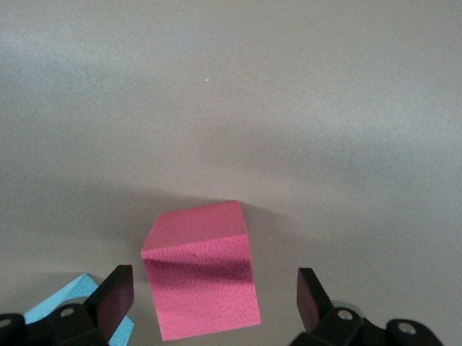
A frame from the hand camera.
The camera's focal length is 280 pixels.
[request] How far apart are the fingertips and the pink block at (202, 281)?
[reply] 1.0 centimeters.
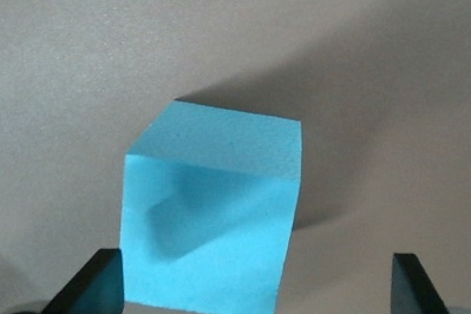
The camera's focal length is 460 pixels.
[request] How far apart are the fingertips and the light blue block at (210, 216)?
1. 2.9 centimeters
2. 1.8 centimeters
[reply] 1.
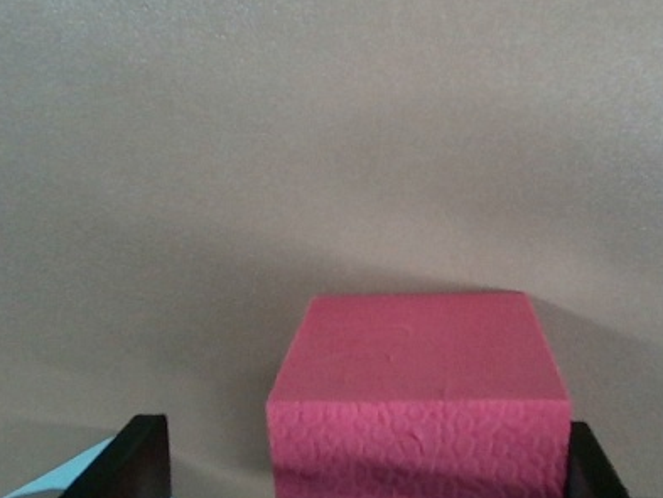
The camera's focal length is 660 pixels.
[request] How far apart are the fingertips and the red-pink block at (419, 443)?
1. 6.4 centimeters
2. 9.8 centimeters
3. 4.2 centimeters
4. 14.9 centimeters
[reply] 3.
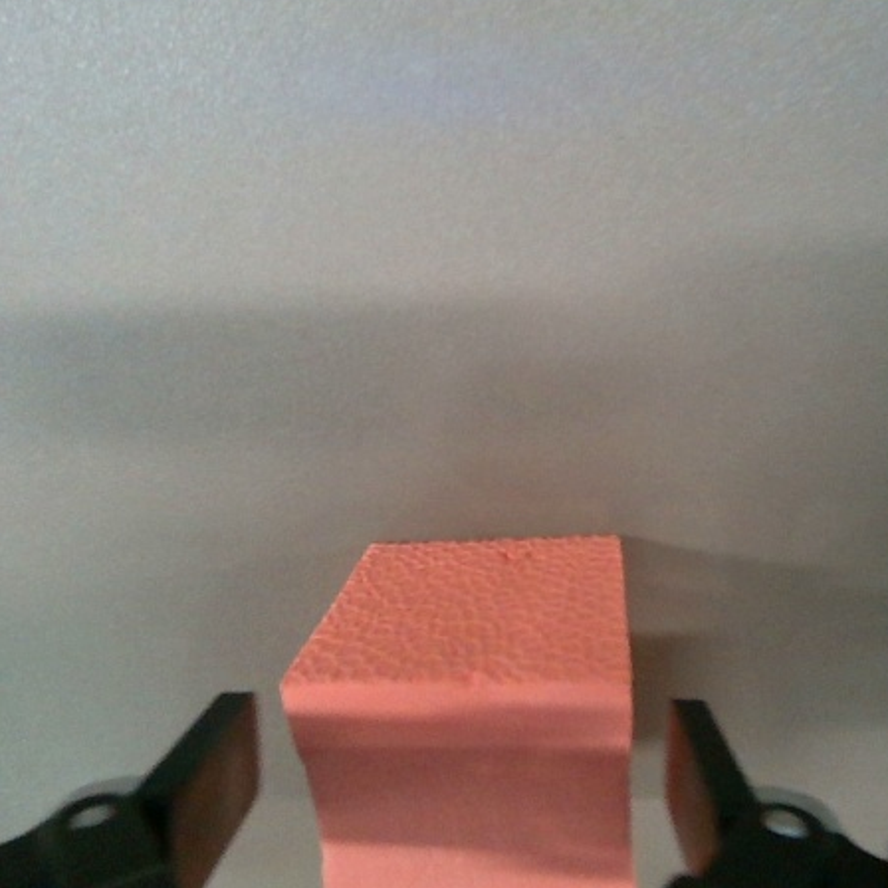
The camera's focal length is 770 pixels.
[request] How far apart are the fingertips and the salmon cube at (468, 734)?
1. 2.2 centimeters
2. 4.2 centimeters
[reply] 2.
